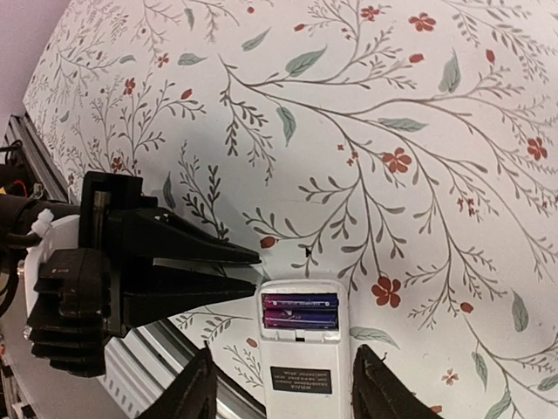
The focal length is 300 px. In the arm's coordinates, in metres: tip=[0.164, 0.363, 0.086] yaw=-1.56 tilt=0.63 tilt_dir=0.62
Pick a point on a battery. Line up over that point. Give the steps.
Battery: at (274, 301)
Where the gripper would land: (330, 309)
Gap right in the picture ≈ -0.033 m
Gap up in the picture ≈ 0.002 m
Picture right, in the arm's axes = (cos(yaw), sin(yaw)) = (cos(-1.56), sin(-1.56)) = (0.011, -1.000)
Picture up, in the arm's axes = (-sin(yaw), cos(yaw)) = (1.000, 0.011)
Move = gap right × picture right + gap up × picture up = -0.033 × (0.011, -1.000) + 0.002 × (1.000, 0.011) = (0.002, 0.033) m
Goal = tip + move = (0.164, 0.363) + (0.002, 0.033) = (0.166, 0.396) m
Distance to move = √(0.002² + 0.033²) = 0.033 m
Lined up to begin with (within 0.02 m)? 0.033 ≥ 0.02, so no
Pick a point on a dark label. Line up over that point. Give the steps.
Dark label: at (297, 380)
Where the gripper would land: (330, 309)
Gap right in the picture ≈ -0.017 m
Gap up in the picture ≈ -0.045 m
Picture right, in the arm's axes = (cos(yaw), sin(yaw)) = (cos(-1.56), sin(-1.56)) = (0.011, -1.000)
Picture up, in the arm's axes = (-sin(yaw), cos(yaw)) = (1.000, 0.011)
Move = gap right × picture right + gap up × picture up = -0.017 × (0.011, -1.000) + (-0.045) × (1.000, 0.011) = (-0.045, 0.017) m
Goal = tip + move = (0.164, 0.363) + (-0.045, 0.017) = (0.119, 0.380) m
Distance to move = √((-0.045)² + 0.017²) = 0.048 m
Lined up to begin with (within 0.02 m)? 0.048 ≥ 0.02, so no
